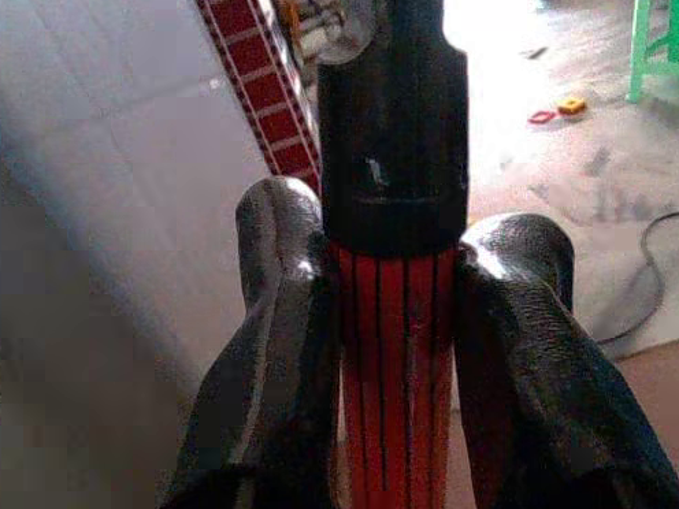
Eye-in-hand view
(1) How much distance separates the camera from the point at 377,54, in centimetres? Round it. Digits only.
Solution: 7
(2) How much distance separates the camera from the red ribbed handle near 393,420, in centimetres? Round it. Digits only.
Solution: 10
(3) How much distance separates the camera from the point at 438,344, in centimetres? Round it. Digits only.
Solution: 9
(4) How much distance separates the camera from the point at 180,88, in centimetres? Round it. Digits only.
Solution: 68
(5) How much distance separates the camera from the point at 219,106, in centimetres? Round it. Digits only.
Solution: 69
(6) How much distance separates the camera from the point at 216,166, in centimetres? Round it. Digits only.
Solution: 74
